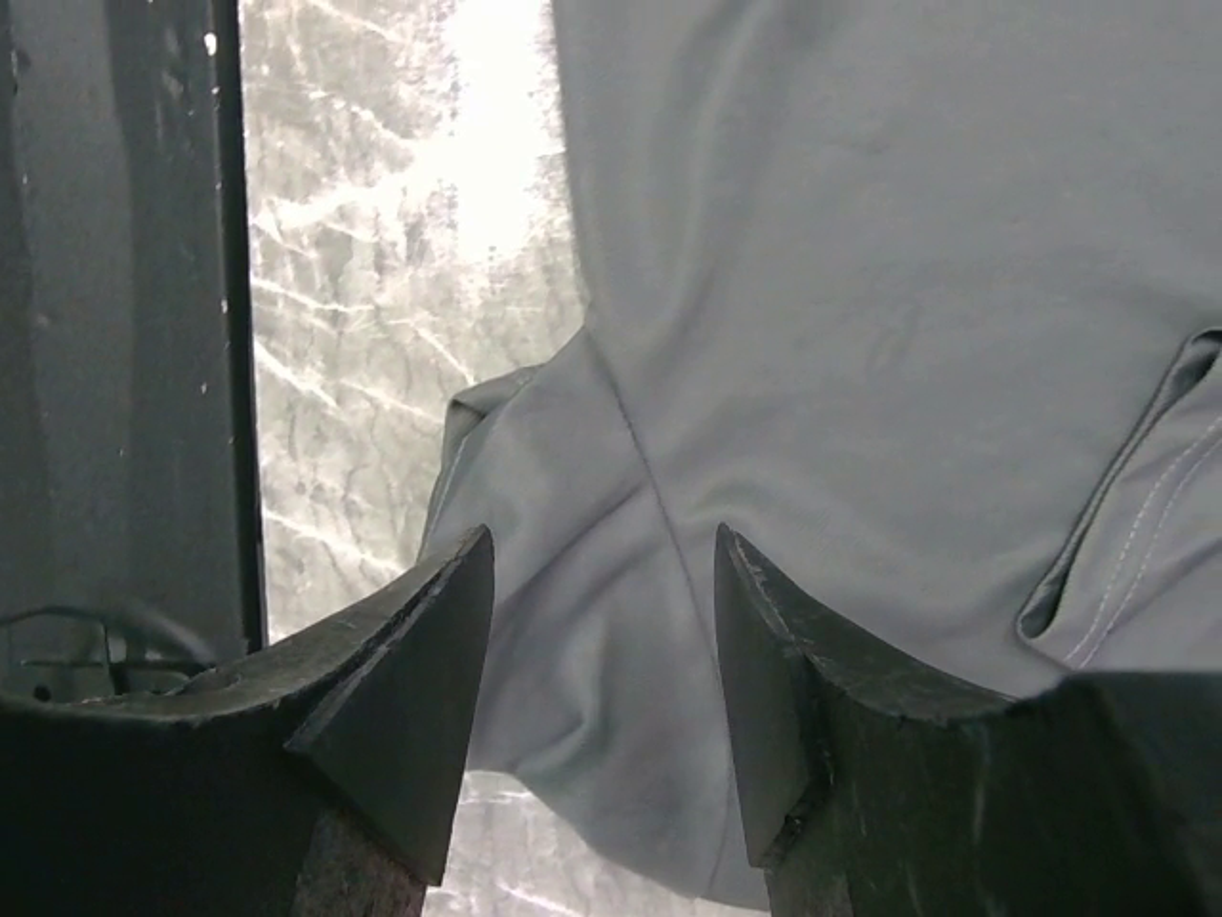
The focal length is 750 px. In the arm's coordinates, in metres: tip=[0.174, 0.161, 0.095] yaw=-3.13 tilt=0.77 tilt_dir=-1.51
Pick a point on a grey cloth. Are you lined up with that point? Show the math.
Grey cloth: at (902, 239)
Going straight down, the gripper lands at: (626, 486)
Offset right in the image ≈ 0.083 m
Offset up in the image ≈ 0.074 m
Image right, in the arm's axes = (cos(yaw), sin(yaw)) = (cos(-3.13), sin(-3.13)) = (-1.000, -0.012)
Image up, in the arm's axes = (-sin(yaw), cos(yaw)) = (0.012, -1.000)
Move = offset right × image right + offset up × image up = 0.083 × (-1.000, -0.012) + 0.074 × (0.012, -1.000) = (-0.082, -0.075) m
Goal = tip + move = (0.174, 0.161) + (-0.082, -0.075) = (0.092, 0.086) m
Distance to move = √((-0.082)² + (-0.075)²) = 0.111 m
Lined up (within 0.02 m)? 0.111 ≥ 0.02, so no
